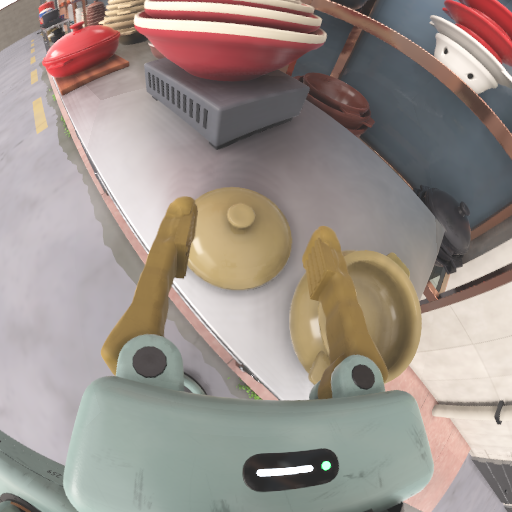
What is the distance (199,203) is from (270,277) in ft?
0.420

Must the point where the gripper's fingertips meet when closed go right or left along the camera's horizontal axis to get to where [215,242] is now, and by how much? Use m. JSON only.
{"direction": "left", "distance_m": 0.044}

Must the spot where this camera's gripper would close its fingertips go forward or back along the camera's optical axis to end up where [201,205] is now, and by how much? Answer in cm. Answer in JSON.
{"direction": "forward", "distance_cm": 14.0}

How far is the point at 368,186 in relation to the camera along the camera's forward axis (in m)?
0.396

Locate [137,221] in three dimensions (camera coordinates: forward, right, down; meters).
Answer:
(0.276, -0.157, -0.046)

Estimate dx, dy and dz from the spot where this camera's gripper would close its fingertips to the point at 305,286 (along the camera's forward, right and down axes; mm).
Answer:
(106, 54, 46)

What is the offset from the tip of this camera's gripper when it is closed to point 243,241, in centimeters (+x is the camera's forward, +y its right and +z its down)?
(12.1, -1.3, -0.3)

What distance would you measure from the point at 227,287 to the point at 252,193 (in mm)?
130

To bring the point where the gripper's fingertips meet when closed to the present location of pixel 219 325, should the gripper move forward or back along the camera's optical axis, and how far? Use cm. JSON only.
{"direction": "forward", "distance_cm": 11.4}

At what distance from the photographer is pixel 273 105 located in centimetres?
33.3

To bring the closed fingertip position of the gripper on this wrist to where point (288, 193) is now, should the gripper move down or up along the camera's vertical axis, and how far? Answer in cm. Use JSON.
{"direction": "up", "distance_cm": 8.3}

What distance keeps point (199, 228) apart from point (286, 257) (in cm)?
11.2

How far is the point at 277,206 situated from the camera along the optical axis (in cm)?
32.8

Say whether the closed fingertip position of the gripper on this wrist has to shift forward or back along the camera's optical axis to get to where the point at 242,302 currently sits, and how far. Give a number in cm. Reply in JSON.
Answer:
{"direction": "forward", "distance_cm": 13.0}

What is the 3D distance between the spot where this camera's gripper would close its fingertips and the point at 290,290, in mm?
164

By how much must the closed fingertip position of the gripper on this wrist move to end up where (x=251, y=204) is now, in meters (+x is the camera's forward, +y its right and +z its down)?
(0.144, -0.004, -0.050)

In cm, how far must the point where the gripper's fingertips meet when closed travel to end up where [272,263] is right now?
13.7

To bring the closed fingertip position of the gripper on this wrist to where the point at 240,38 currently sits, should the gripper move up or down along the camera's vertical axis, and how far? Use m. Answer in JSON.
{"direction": "up", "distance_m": 0.235}

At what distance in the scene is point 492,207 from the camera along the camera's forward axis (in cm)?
49.4

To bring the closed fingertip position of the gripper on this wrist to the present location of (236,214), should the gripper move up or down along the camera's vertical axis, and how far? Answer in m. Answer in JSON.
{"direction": "up", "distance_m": 0.032}
